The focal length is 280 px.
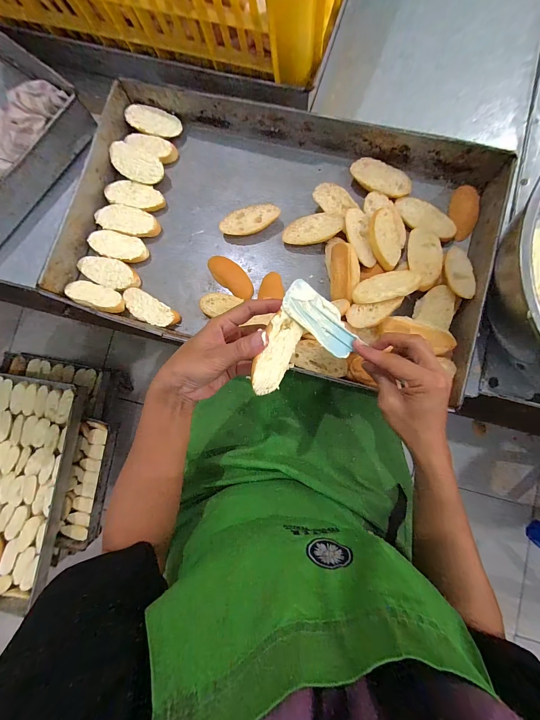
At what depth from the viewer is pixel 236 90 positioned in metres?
0.474

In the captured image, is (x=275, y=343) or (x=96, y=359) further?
(x=96, y=359)

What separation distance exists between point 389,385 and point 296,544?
0.170 metres

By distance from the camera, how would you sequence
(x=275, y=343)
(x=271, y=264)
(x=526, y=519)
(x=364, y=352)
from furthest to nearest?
(x=526, y=519) > (x=271, y=264) > (x=364, y=352) > (x=275, y=343)

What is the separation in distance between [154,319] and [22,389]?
0.705 metres

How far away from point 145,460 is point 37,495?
797 millimetres

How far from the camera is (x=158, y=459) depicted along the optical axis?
0.289 metres

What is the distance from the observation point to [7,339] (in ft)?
3.810

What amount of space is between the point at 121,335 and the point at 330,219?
37.66 inches

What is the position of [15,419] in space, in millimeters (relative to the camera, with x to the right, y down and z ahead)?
(-757, 176, 835)

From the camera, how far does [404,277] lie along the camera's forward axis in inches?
14.75

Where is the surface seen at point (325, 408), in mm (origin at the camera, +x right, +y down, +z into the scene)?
(89, 78, 451)

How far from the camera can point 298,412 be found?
18.11 inches

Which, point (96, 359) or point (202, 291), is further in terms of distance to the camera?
point (96, 359)

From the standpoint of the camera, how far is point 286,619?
0.166 meters

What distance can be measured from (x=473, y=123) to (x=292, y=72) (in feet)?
0.991

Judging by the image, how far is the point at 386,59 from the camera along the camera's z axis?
47.8 cm

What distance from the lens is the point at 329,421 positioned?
17.39 inches

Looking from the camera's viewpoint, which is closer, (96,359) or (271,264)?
(271,264)

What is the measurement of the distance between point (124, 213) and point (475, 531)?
1.354 m

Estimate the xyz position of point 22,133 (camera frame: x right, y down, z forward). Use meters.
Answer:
(-0.398, -0.363, 0.451)

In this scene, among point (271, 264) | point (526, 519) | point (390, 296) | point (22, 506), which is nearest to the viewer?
point (390, 296)

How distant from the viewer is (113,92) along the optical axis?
43.4 centimetres
